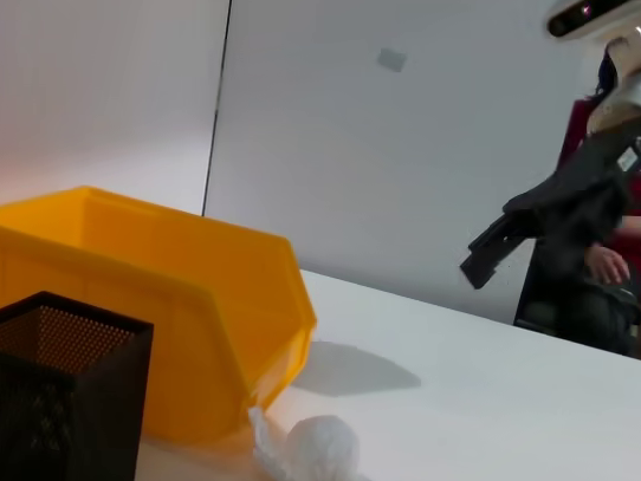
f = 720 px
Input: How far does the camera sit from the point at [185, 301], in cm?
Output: 44.1 centimeters
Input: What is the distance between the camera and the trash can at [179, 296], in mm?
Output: 441 millimeters
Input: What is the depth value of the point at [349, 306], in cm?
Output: 79.3 centimeters
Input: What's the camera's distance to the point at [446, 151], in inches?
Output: 33.0 inches
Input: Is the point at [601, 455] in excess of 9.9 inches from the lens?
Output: Yes
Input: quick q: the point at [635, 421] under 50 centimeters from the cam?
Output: No
